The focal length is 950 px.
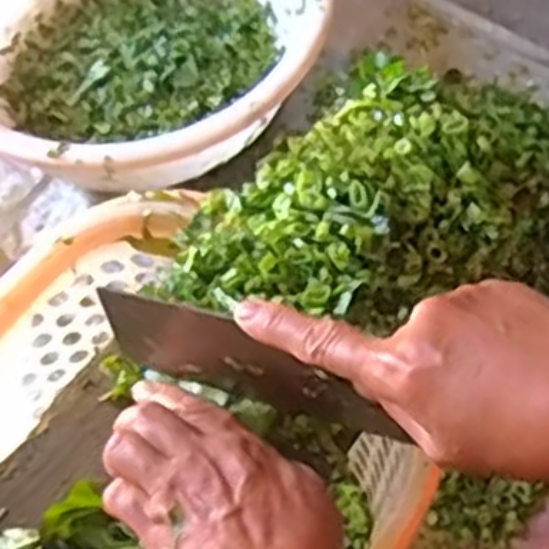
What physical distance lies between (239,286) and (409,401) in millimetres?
185

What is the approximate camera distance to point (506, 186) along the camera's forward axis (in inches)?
22.75

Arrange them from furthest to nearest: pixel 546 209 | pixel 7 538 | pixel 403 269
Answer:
pixel 546 209
pixel 403 269
pixel 7 538

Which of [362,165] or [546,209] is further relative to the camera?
[546,209]

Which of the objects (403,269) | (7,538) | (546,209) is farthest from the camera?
(546,209)

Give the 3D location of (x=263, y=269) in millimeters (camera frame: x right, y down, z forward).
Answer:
(-5, -2, 528)

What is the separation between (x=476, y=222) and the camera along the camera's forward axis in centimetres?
55.6

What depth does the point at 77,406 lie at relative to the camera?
52.8 centimetres

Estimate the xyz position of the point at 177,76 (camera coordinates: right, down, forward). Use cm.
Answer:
(-8.5, -17.5, 89.3)

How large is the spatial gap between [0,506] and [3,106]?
541 millimetres

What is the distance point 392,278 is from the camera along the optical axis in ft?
1.73

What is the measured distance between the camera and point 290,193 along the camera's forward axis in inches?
21.46

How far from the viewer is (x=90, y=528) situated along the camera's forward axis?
478mm

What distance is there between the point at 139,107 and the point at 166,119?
2.8 cm

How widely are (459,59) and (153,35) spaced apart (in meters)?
0.29

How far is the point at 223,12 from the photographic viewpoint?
983mm

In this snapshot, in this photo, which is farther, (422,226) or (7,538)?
(422,226)

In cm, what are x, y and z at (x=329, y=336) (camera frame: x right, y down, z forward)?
(2.3, 2.6, 39.9)

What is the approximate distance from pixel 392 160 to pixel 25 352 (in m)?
0.28

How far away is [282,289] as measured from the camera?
0.52m

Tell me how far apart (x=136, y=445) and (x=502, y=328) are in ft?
0.62

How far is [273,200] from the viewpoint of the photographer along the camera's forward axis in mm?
564

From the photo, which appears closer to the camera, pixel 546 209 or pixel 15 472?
pixel 15 472
